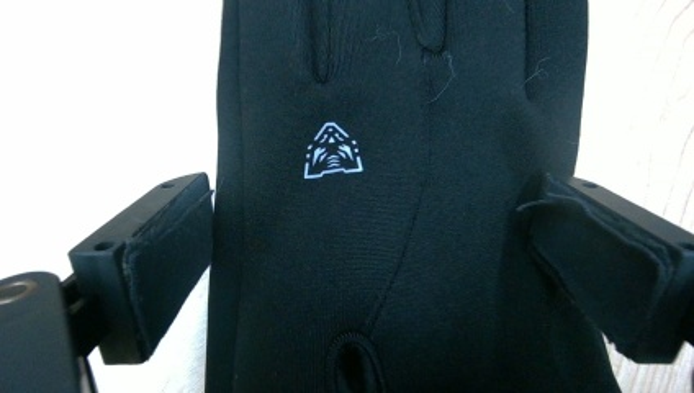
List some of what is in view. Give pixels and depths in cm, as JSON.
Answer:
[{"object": "table", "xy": [90, 99], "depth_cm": 11.8}, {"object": "small white three-cornered logo", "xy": [333, 151], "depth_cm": 9.7}, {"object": "black glove", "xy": [393, 213], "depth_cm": 9.2}]

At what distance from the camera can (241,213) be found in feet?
0.319

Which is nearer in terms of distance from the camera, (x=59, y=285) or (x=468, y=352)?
(x=59, y=285)

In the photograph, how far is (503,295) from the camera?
9.3 centimetres

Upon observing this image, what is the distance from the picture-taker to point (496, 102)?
0.100 meters

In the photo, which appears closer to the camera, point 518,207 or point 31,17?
point 518,207

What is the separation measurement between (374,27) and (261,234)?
68 mm

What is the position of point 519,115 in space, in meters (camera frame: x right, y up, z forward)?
(0.048, 0.023, 0.099)

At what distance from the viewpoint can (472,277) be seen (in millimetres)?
92

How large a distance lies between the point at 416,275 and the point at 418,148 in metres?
0.034

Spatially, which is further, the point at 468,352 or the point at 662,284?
the point at 468,352

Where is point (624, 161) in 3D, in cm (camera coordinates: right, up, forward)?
(8.9, 1.1, 11.3)

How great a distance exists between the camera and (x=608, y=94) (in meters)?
0.118

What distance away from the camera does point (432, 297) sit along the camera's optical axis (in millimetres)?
89

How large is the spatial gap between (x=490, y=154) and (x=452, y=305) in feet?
0.138

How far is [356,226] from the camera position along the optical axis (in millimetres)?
91

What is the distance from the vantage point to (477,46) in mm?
103

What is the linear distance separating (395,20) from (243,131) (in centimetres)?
5.5
